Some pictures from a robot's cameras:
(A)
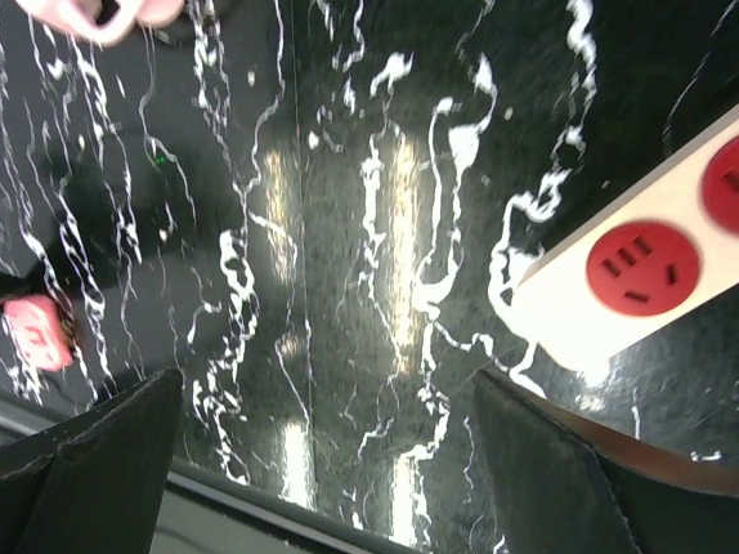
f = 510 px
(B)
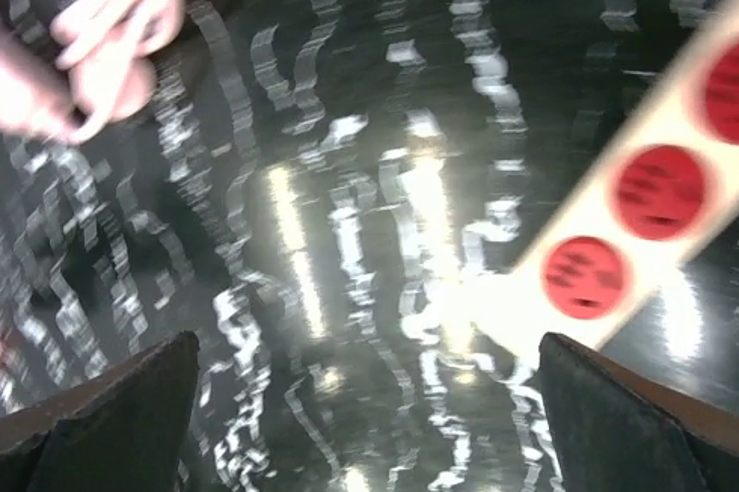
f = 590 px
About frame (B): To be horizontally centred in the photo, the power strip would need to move left.
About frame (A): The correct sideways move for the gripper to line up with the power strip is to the right.
